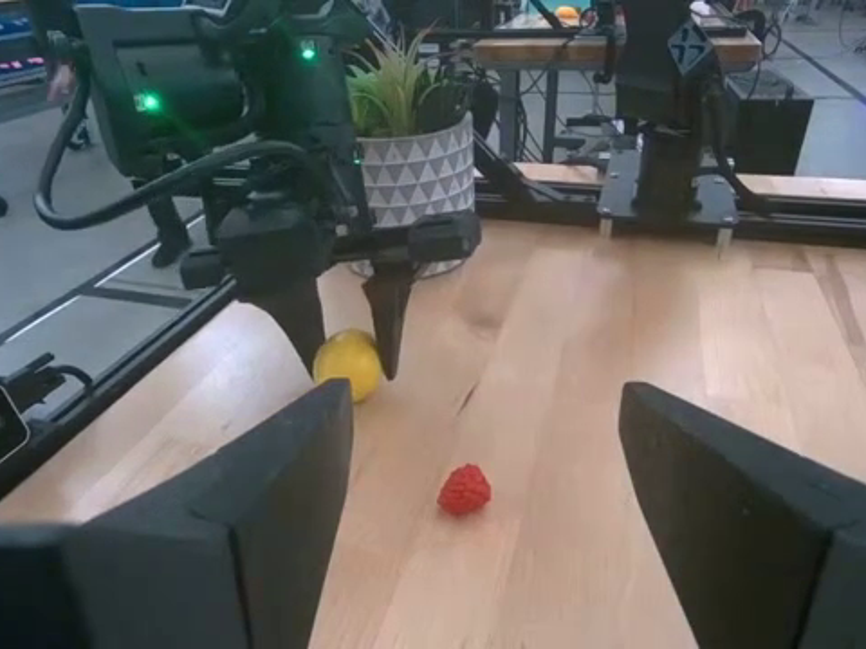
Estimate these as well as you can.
Tell me how far the end effector's fingertips are from the red berry. (in inches)
7.8 inches.
Tell me how far the end effector's fingertips are from the lemon seen at (347, 359). (in inches)
10.4 inches.
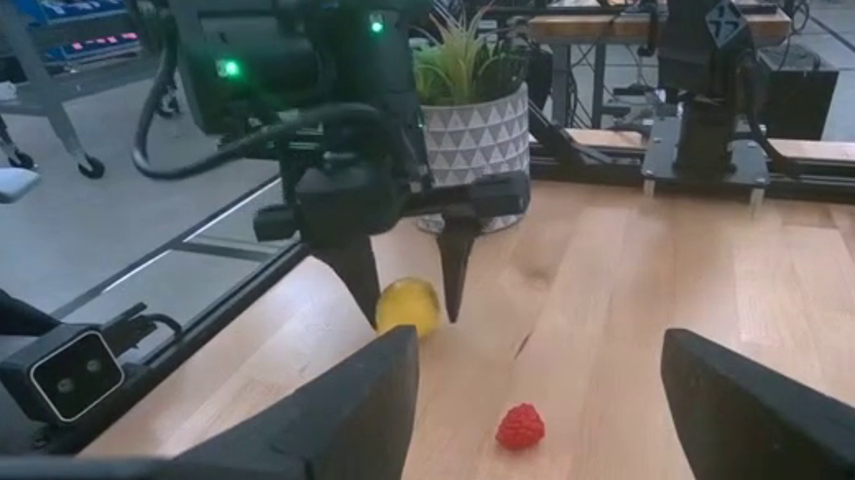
Tell me how far the end effector's fingertips are from the red berry. (in inches)
7.8 inches.
Tell me how far the end effector's fingertips are from the lemon seen at (408, 303). (in inches)
10.4 inches.
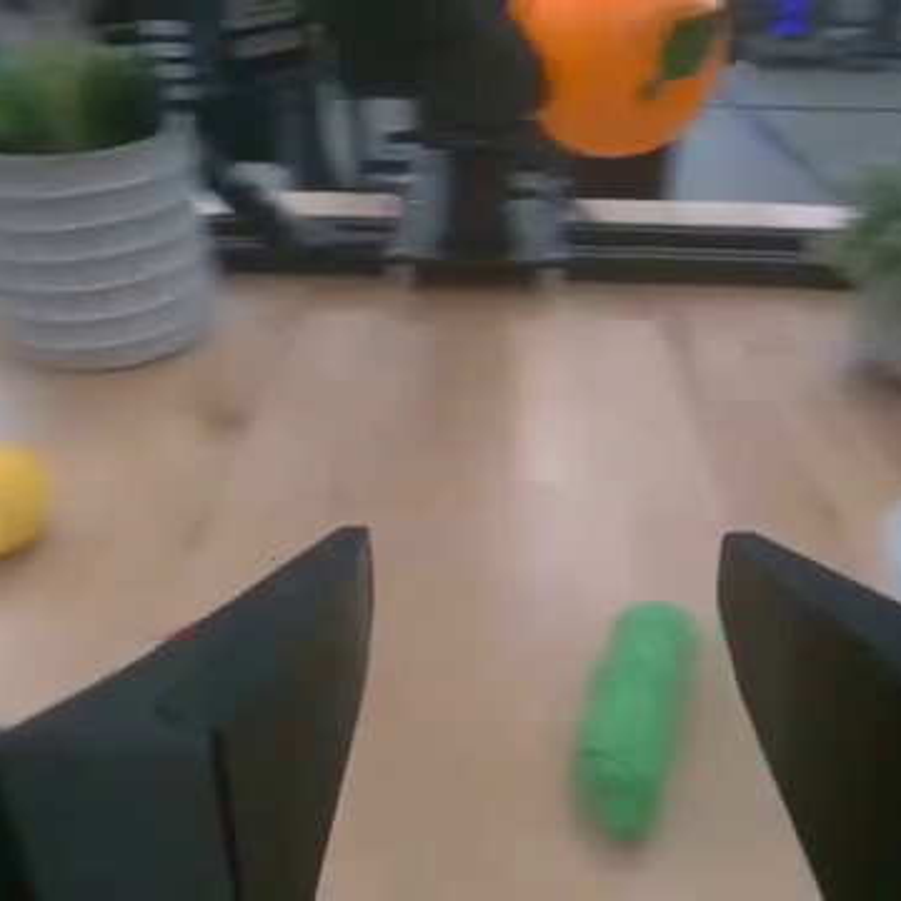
Tell me how far the end effector's fingertips are from the patterned plant pot seen at (83, 236). (in inches)
16.2 inches.
